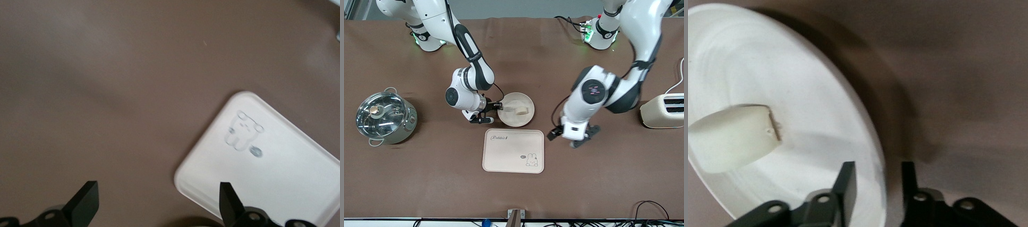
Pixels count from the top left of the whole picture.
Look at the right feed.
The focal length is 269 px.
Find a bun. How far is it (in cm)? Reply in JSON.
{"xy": [734, 137], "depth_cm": 17.9}
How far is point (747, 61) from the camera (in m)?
0.188
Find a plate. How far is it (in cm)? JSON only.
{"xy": [754, 64], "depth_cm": 18.7}
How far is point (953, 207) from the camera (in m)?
0.109
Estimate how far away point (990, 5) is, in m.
0.114
